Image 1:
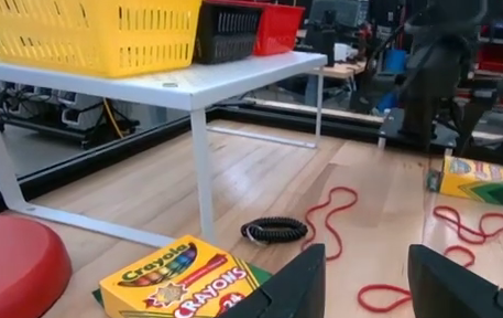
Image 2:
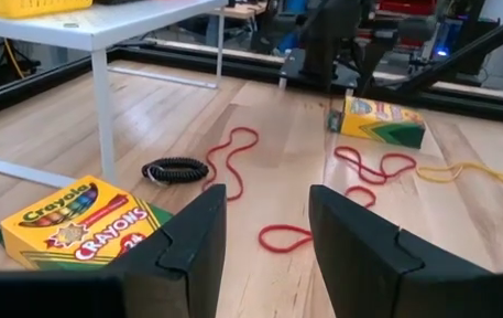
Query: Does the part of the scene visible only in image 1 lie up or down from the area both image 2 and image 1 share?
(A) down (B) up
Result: (B)
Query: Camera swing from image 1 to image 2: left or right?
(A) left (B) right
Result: (B)
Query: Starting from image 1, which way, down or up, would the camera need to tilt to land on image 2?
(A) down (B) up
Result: (A)
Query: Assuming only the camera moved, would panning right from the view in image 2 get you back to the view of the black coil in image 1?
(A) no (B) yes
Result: (A)
